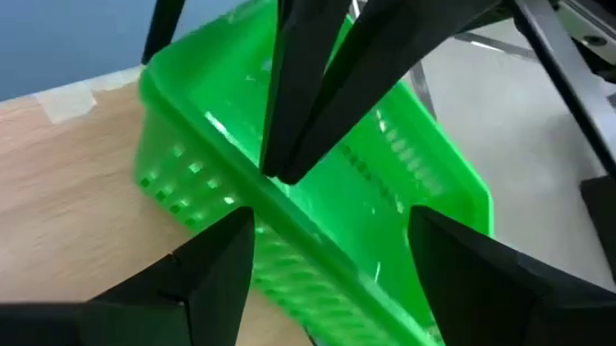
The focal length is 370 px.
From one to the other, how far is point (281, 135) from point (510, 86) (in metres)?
1.889

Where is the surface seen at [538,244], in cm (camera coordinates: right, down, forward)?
(92.6, 28.9, 148.9)

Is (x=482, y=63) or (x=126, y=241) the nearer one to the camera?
(x=126, y=241)

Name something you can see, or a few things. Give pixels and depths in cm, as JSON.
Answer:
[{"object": "green basket", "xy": [401, 155], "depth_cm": 23.2}]

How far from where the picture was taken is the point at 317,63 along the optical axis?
82mm

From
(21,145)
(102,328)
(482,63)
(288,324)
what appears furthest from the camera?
(482,63)

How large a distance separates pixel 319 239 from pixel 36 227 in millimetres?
104

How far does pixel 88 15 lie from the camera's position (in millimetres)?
169

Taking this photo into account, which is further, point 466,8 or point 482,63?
point 482,63

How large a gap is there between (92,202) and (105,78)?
0.185ft

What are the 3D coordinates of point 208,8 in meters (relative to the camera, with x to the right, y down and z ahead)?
(-0.054, -0.089, 0.200)

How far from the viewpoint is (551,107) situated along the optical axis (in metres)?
1.792

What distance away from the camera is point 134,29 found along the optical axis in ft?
0.581

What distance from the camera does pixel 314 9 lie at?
75mm

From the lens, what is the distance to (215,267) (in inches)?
2.79

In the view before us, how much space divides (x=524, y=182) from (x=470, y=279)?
67.40 inches

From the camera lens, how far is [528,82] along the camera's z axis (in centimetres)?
176.6

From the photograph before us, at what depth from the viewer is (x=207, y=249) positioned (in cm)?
7.7
